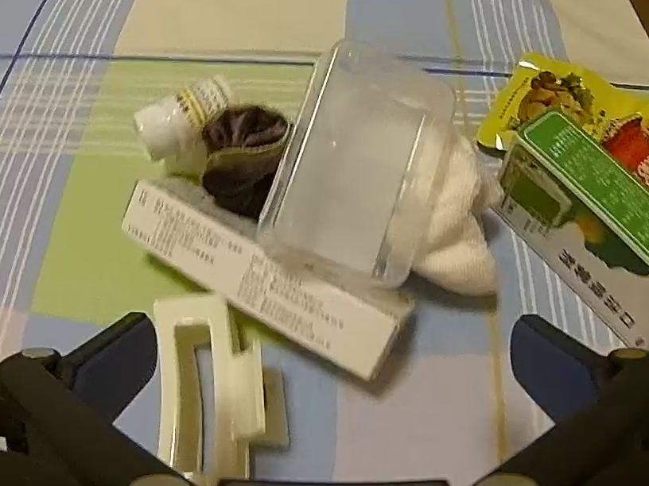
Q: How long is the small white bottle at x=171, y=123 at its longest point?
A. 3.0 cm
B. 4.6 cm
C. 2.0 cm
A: B
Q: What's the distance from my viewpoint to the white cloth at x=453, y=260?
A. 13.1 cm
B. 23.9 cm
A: B
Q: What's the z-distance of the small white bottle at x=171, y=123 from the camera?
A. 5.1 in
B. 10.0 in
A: B
